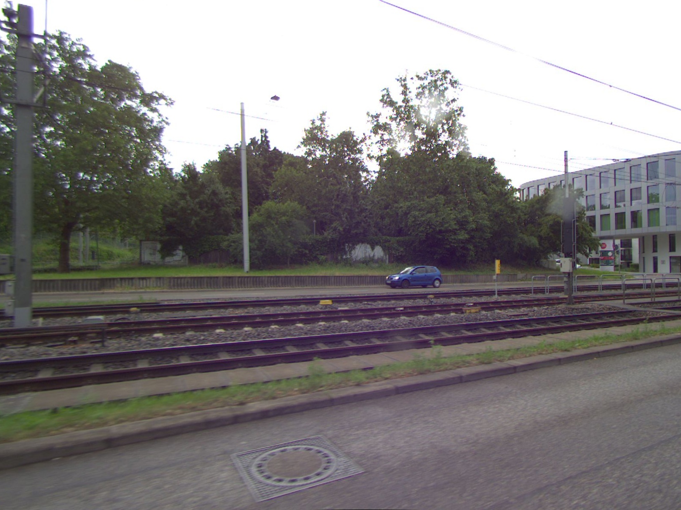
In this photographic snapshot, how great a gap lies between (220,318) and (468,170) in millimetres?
32467

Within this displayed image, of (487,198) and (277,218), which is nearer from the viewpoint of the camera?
(277,218)

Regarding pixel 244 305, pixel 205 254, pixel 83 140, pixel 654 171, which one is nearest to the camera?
pixel 244 305

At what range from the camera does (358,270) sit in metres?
28.5

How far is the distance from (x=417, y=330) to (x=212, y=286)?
55.5 ft

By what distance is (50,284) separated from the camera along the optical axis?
21774 millimetres

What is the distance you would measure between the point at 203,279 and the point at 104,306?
9.98 meters

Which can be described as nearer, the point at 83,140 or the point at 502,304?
the point at 502,304

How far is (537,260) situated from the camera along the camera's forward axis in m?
38.9

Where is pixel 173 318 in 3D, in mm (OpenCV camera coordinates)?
(-4359, 1623, 11332)

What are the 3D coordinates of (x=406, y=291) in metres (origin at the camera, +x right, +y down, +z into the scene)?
(3.15, 1.67, 19.80)

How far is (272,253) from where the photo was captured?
33.8 m

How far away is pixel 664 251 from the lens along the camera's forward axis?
6570 centimetres

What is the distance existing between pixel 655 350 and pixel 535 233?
111 feet

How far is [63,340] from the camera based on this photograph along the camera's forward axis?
906cm

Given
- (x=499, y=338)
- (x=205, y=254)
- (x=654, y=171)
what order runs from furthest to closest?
(x=654, y=171) > (x=205, y=254) > (x=499, y=338)

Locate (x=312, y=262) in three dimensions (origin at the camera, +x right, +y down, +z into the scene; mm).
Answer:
(-2134, 520, 32449)

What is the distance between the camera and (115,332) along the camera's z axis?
938 centimetres

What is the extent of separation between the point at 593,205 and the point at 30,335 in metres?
79.9

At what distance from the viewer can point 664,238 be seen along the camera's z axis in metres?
65.7

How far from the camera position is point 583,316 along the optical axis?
12.4 m

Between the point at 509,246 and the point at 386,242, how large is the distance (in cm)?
1266

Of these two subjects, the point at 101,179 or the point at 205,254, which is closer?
the point at 101,179
